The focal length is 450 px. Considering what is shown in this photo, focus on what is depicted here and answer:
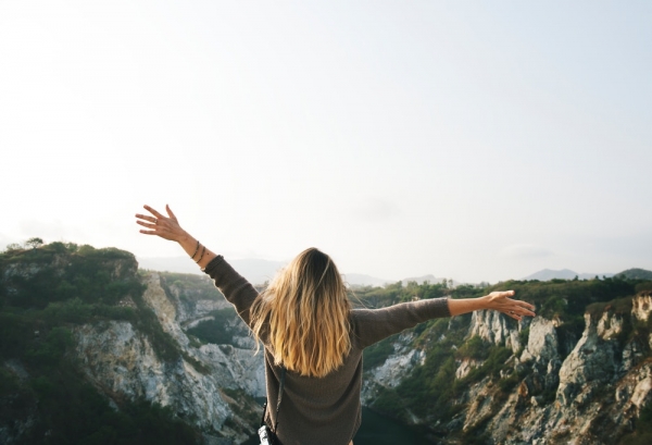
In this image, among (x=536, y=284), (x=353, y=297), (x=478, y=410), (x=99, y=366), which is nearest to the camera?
(x=353, y=297)

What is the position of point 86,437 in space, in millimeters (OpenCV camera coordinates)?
(-17898, 16072, 33719)

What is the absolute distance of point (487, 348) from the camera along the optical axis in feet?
201

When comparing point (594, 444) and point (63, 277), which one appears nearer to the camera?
point (594, 444)

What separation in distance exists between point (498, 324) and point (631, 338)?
21.5 meters

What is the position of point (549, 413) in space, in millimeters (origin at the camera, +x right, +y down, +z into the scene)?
(20778, 17795, 42000)

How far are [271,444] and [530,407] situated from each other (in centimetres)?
5007

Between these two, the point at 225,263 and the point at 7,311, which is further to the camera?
the point at 7,311

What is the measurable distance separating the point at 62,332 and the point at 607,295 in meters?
55.8

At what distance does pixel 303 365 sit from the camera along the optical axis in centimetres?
273

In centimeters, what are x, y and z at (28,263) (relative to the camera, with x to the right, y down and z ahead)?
(-2864, 398, 4350)

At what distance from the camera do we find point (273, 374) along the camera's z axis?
10.2 ft

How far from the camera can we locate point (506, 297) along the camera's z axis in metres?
3.32

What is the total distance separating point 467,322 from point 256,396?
38.4 meters

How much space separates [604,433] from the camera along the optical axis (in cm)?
3519

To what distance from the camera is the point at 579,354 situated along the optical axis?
42281 millimetres

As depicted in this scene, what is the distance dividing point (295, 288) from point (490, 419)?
53846 millimetres

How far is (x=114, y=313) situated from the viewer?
143ft

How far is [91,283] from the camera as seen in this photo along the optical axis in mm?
45875

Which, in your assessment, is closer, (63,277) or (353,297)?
(353,297)

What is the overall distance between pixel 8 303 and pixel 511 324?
2204 inches

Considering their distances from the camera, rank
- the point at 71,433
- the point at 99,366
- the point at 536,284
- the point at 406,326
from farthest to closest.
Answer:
the point at 536,284 → the point at 99,366 → the point at 71,433 → the point at 406,326

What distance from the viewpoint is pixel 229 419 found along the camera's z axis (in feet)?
174
